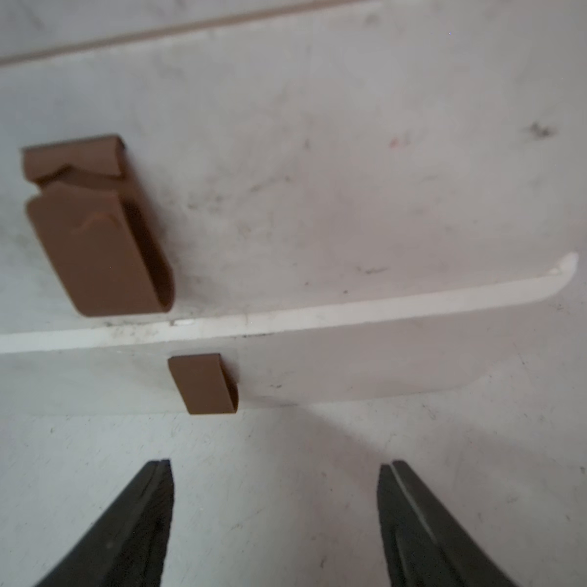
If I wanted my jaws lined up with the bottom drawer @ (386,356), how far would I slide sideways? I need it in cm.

3.8 right

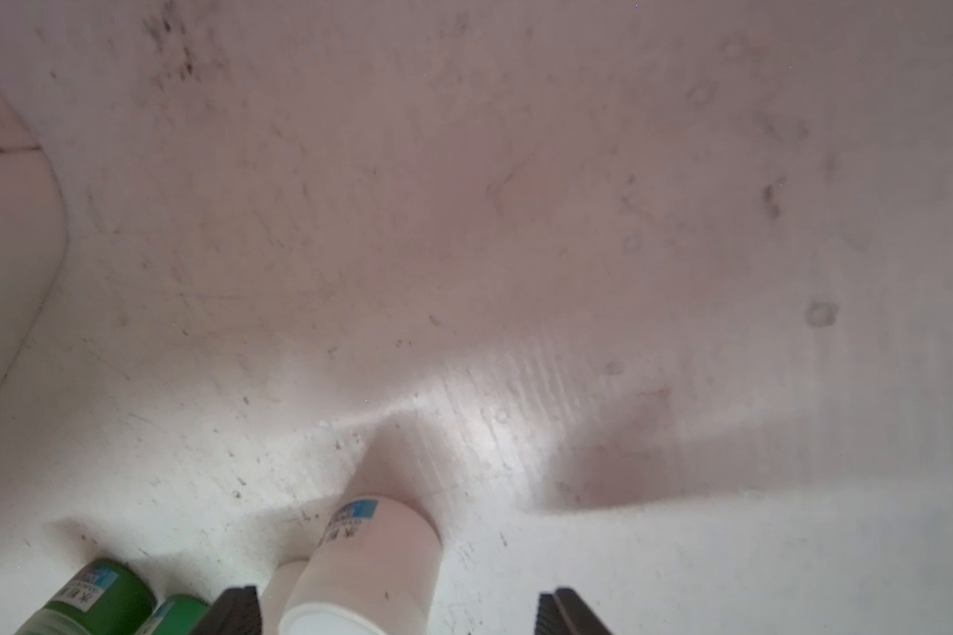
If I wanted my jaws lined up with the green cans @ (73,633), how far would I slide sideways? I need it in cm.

11.8 left

